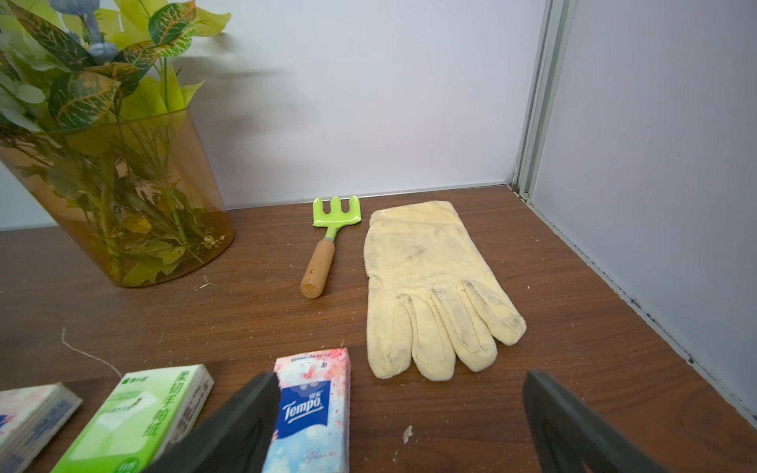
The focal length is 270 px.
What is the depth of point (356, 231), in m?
0.40
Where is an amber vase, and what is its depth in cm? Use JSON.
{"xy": [118, 197], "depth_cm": 28.2}
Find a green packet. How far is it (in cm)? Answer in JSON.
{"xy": [147, 413], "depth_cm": 17.9}
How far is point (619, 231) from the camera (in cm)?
32.6
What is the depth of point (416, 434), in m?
0.18
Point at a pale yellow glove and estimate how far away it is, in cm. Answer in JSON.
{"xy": [429, 286], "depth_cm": 27.7}
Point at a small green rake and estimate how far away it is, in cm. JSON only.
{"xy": [328, 242], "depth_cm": 34.8}
